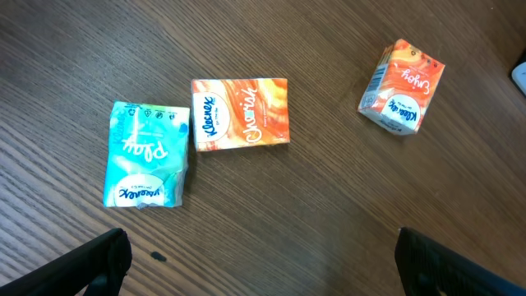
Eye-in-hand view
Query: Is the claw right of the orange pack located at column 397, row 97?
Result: no
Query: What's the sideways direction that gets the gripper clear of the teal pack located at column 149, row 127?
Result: right
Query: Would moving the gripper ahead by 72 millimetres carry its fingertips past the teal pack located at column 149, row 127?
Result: no
